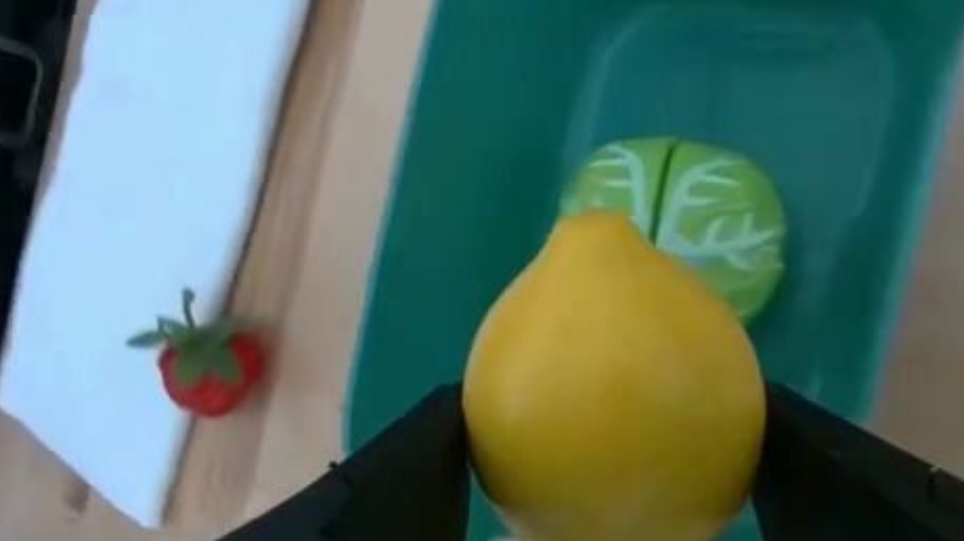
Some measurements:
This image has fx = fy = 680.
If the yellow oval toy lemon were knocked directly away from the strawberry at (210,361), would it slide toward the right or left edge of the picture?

right

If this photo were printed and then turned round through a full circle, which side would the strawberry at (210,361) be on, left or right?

left

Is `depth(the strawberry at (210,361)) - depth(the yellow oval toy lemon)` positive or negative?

positive

